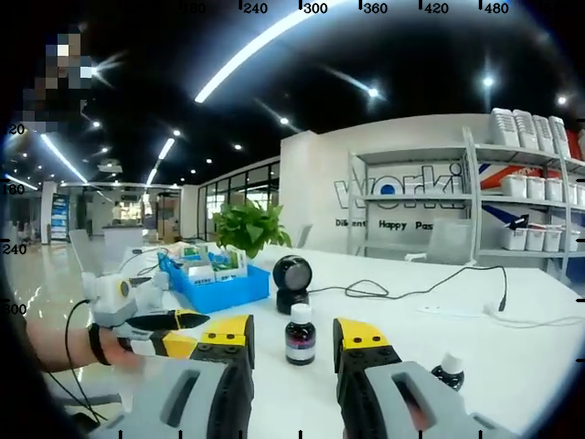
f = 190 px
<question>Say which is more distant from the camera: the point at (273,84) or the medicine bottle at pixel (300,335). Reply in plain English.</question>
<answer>The point at (273,84) is the farther one.</answer>
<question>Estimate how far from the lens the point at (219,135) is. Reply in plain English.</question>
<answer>It's roughly 3.67m from the lens.</answer>
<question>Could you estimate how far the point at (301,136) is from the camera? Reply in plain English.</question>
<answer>It's about 3.23m away.</answer>
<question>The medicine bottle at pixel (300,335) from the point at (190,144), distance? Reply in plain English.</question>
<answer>It comes to 5.01m.</answer>
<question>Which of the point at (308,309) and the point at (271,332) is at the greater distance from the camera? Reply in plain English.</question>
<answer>The point at (271,332) lies farther out.</answer>
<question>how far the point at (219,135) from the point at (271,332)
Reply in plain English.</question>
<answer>The distance is about 4.34m.</answer>
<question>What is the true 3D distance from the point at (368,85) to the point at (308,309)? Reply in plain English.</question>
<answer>~2.89m</answer>
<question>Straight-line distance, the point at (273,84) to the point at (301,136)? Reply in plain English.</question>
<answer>Just about 1.15m.</answer>
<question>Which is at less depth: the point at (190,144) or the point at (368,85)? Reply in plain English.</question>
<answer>The point at (368,85) is the nearer one.</answer>
